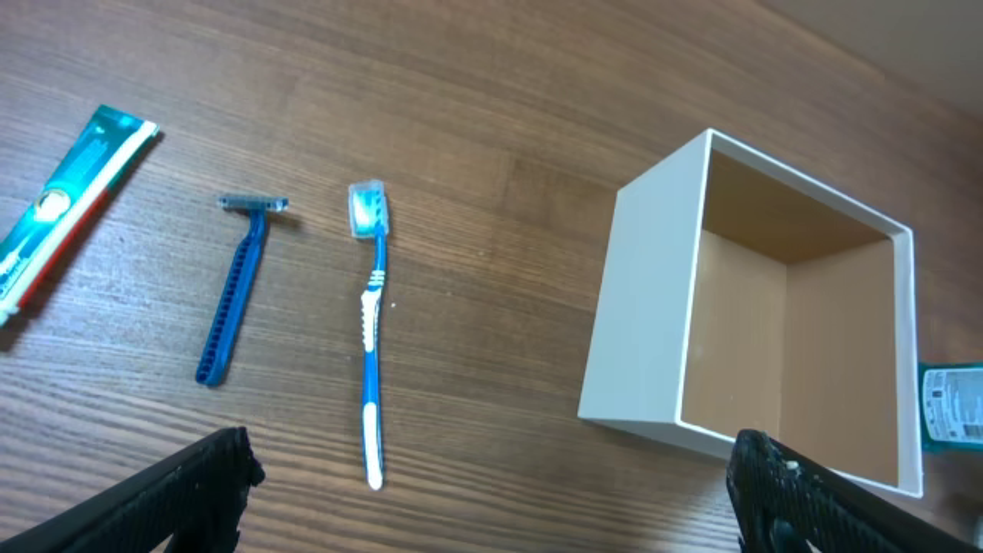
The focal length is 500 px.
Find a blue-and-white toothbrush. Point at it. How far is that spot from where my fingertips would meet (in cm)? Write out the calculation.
Where the fingertips would meet: at (487, 454), depth ≈ 9.5 cm
Blue-and-white toothbrush: at (366, 192), depth ≈ 31.8 cm
Ahead = object depth − fingertip depth = 31.8 − 9.5 = 22.3 cm
Right of the fingertips ≈ -7.9 cm
Down from the fingertips ≈ -8.8 cm
Distance = √(ahead² + right² + down²) = √(22.3² + (-7.9)² + (-8.8)²) = 25.2 cm
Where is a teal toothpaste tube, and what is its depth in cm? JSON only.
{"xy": [117, 132], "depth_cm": 28.3}
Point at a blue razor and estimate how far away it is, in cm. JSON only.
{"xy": [254, 205], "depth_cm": 29.4}
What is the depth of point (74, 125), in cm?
28.4
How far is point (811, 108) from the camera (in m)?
0.514
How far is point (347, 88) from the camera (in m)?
0.345
